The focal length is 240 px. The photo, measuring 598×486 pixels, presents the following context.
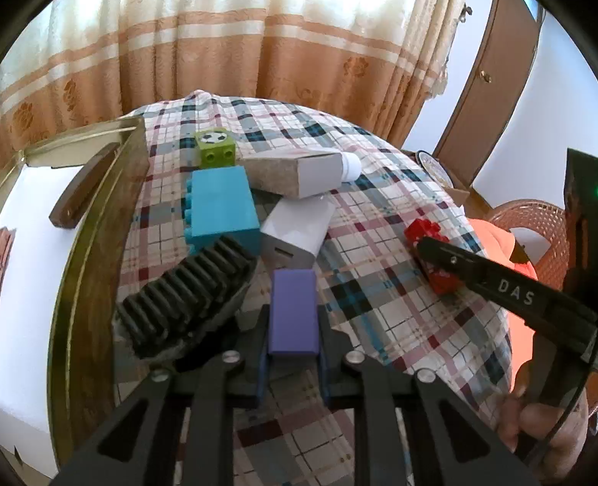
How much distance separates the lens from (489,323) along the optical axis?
0.138 m

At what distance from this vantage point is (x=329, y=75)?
54.8 cm

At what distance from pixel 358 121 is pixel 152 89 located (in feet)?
1.999

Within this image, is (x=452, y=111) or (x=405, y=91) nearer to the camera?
(x=405, y=91)

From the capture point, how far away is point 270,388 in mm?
101

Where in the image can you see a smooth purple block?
(293,314)

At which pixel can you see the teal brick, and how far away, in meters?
(220, 210), 0.130 meters

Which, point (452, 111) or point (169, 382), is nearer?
point (169, 382)

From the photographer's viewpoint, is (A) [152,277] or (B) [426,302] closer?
(A) [152,277]

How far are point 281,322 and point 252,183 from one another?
12.0cm

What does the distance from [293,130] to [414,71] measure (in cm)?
62.5

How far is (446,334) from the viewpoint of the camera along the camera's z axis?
5.20 inches

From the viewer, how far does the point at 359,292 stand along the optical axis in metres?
0.148

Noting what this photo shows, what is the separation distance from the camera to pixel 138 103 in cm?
36.9

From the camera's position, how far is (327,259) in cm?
16.1

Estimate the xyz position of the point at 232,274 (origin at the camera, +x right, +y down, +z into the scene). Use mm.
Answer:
(-28, 13, 96)

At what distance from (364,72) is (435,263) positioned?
2.317 feet

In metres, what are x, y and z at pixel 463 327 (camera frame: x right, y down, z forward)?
(0.124, 0.061, 0.135)

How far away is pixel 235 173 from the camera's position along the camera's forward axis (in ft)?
0.502
